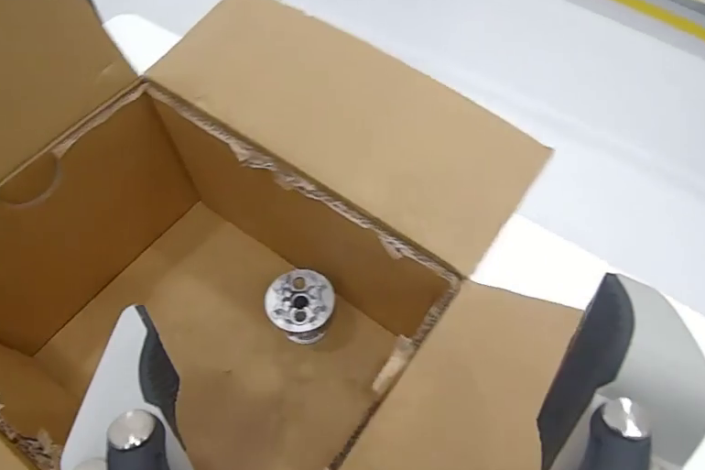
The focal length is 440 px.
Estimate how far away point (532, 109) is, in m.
1.556
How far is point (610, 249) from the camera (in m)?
1.319
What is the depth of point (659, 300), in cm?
9.0
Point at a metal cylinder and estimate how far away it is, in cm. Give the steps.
Location: (298, 302)
Edge pixels: (276, 279), (327, 326)
Span in pixels = sqrt((327 - 276)^2 + (326 - 279)^2) = 69 px
Actual span: about 6.0 cm
Depth = focal length * actual span / span in pixels = 440 * 6.0 / 69 = 38.3 cm
